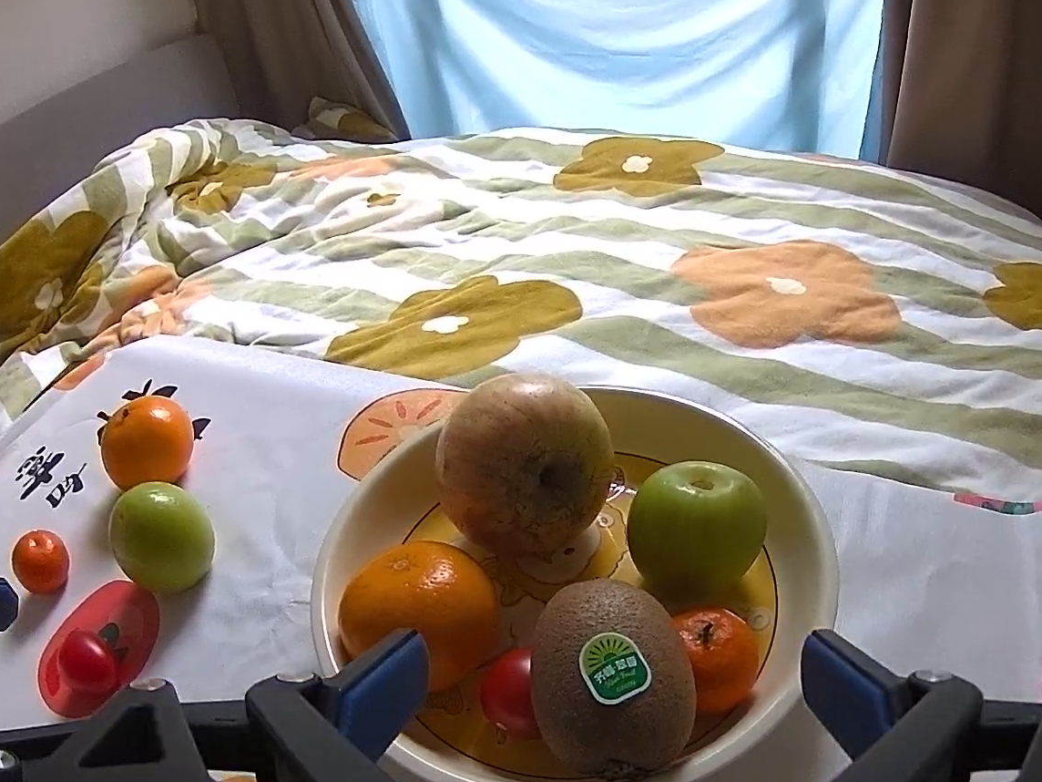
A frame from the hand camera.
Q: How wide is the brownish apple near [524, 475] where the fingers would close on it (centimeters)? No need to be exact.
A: 7 centimeters
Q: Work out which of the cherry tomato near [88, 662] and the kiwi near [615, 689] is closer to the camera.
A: The kiwi
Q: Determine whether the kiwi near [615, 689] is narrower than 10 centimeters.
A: Yes
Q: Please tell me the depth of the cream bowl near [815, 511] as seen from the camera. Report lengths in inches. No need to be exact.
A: 10 inches
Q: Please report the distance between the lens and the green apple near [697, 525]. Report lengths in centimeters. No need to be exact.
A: 24 centimeters
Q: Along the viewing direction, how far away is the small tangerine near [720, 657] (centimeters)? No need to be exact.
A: 22 centimeters
